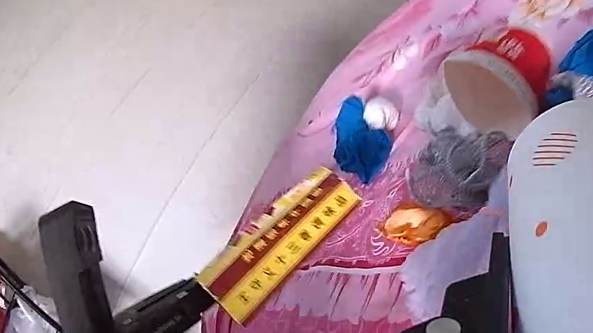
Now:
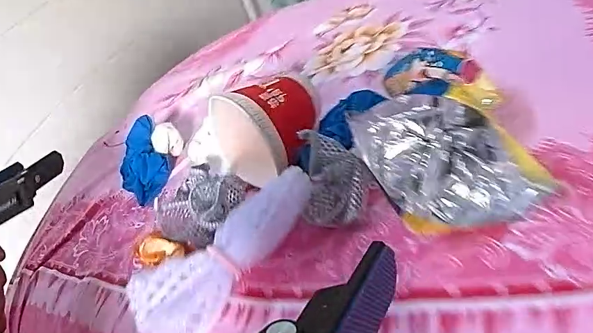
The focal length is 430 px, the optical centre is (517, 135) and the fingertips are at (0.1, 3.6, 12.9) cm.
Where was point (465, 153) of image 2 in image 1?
out of view
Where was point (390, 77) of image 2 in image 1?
out of view
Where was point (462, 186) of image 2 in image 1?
out of view
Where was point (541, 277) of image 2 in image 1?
out of view
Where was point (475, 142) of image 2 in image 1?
out of view
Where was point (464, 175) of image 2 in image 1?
out of view
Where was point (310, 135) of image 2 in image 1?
[569, 77]
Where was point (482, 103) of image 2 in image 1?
out of view
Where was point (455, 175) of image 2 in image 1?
out of view
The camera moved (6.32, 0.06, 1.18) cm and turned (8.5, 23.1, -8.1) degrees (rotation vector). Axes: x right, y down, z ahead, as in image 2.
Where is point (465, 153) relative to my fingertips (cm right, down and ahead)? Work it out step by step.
In image 1: out of view, so can't triangulate
Depth by eye ≈ 25.0 cm
Right of the camera = (x - centre x) * depth / focal length = (465 - 517) * 25.0 / 430 = -3.0 cm
Down from the camera = (y - centre y) * depth / focal length = (153 - 135) * 25.0 / 430 = 1.0 cm
From the fingertips = (right, down, depth) - fingertips = (-3.0, 1.0, 25.0) - (0.1, 3.6, 12.9) = (-3.1, -2.6, 12.1) cm
Between the fingers? no
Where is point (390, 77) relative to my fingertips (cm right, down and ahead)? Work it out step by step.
In image 1: out of view, so can't triangulate
Depth by eye ≈ 33.4 cm
Right of the camera ≈ -10.3 cm
Down from the camera ≈ -4.7 cm
From the fingertips = (right, down, depth) - fingertips = (-10.3, -4.7, 33.4) - (0.1, 3.6, 12.9) = (-10.4, -8.3, 20.5) cm
Between the fingers? no
